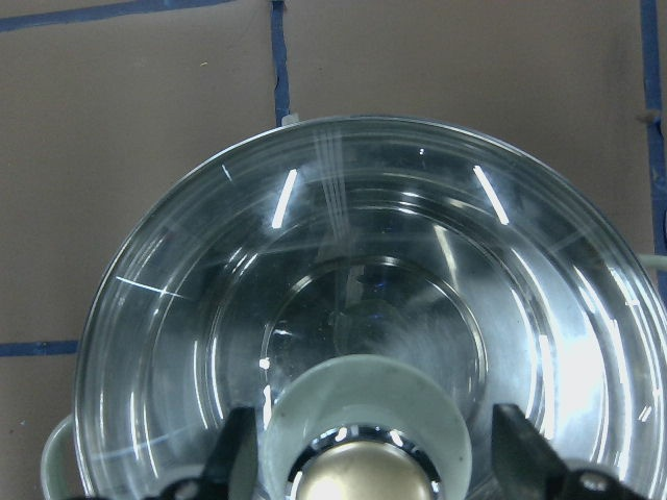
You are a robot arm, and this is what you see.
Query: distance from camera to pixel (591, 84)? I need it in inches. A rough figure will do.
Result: About 12 in.
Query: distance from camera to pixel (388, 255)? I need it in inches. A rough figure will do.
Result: About 11 in.
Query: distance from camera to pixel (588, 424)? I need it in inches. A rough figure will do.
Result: About 8 in.
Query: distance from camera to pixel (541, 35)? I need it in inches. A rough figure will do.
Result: About 12 in.
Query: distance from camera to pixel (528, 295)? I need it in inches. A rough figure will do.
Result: About 10 in.
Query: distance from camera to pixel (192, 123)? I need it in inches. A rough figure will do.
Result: About 13 in.
